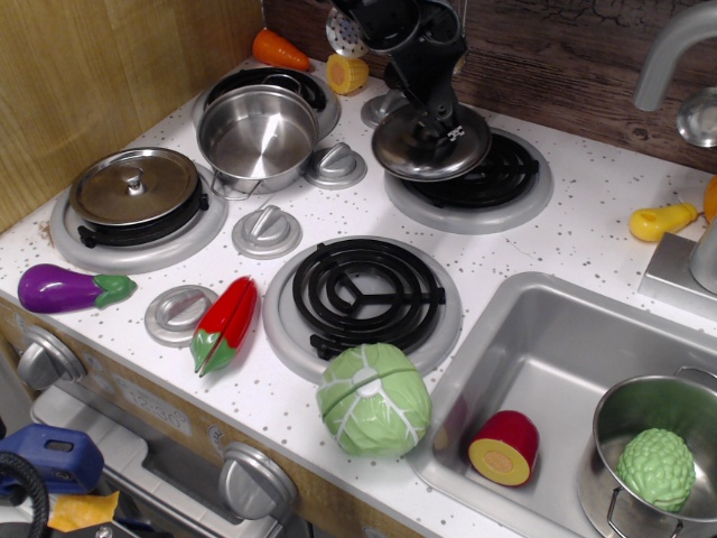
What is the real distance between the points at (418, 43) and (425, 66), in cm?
2.2
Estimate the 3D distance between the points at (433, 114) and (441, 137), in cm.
4.1
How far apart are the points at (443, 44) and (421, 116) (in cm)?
5.0
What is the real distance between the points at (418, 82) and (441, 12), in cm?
5.2
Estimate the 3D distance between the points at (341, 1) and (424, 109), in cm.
9.8
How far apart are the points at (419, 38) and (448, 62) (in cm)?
3.5
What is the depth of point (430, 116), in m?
0.471
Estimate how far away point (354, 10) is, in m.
0.401
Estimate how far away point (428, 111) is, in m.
0.466
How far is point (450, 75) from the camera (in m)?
0.451
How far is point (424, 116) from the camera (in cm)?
46.8
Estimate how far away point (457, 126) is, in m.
0.456
